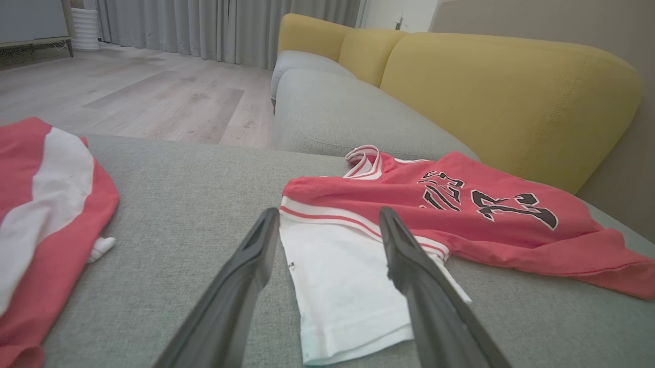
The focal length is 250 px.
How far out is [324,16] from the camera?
3.031 metres

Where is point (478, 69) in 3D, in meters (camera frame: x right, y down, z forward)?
(0.504, -0.423, 0.822)

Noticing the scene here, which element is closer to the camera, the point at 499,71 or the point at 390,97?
the point at 499,71

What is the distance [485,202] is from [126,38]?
3.943 meters

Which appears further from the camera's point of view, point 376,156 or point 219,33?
point 219,33

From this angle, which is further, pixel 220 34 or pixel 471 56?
pixel 220 34

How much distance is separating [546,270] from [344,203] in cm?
20.0

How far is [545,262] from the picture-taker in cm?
22.8

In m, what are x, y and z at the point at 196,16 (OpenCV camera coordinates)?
(-1.511, -2.071, 2.789)

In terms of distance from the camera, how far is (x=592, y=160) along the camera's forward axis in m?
0.678

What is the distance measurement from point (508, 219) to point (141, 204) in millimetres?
351

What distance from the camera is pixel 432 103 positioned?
1.036m

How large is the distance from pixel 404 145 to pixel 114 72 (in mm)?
2318

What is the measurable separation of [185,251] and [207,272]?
26 mm

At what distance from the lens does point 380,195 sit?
10.06 inches

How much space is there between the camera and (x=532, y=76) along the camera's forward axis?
25.31 inches

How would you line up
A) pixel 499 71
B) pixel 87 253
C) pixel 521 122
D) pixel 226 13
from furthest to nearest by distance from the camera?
pixel 226 13 → pixel 499 71 → pixel 521 122 → pixel 87 253

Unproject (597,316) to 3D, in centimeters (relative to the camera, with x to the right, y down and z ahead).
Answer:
(24.5, 11.0, 21.2)

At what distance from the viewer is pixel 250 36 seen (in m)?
3.014

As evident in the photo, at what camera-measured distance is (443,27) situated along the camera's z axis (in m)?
1.503

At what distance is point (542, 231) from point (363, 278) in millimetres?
216

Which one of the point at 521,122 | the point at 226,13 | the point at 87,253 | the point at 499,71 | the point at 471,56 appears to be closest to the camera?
the point at 87,253

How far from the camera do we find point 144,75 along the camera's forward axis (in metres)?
1.892
